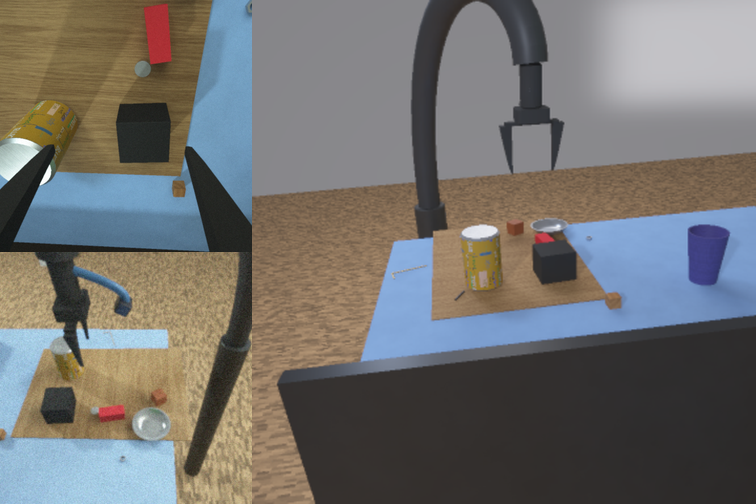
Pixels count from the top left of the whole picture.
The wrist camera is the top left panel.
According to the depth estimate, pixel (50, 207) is 18 inches from the camera.
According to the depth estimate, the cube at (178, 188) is 15 inches from the camera.
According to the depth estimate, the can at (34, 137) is 10 inches from the camera.
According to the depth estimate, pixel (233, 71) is 11 inches from the camera.
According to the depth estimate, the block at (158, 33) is 10 inches from the camera.
